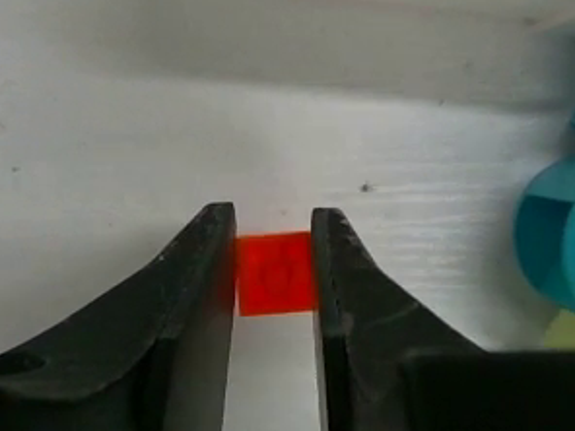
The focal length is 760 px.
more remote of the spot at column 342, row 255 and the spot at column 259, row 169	the spot at column 259, row 169
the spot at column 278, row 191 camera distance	17.8 cm
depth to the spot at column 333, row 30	17.5 cm
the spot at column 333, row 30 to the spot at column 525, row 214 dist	6.3 cm
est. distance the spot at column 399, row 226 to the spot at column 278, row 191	3.0 cm
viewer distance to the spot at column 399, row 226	17.9 cm
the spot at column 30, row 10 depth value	17.3 cm
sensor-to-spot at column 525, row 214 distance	17.7 cm
